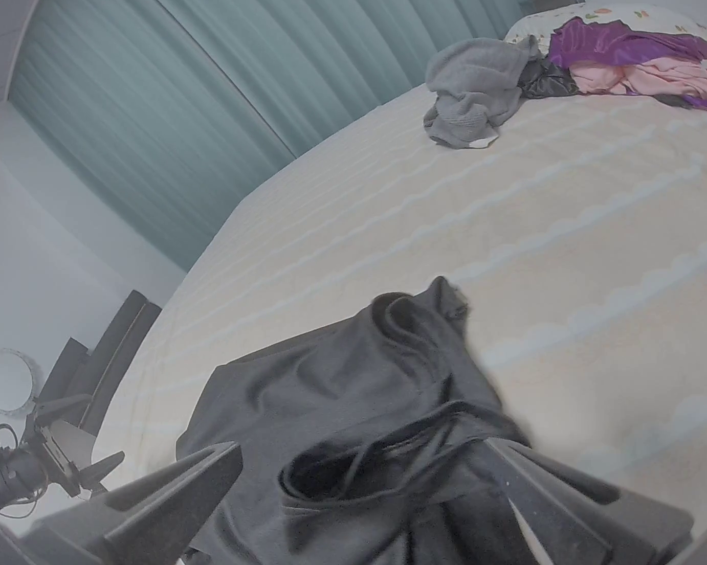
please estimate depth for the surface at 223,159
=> 160 cm.
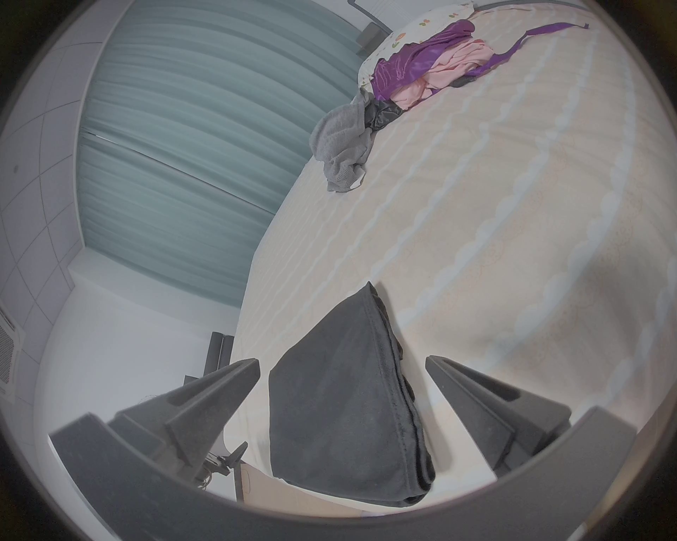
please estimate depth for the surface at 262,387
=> 40 cm.
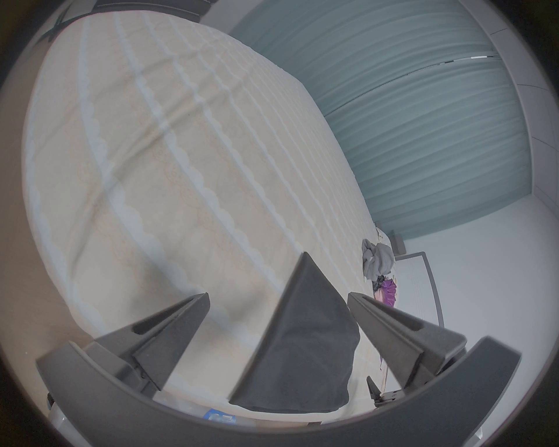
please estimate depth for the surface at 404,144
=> 107 cm.
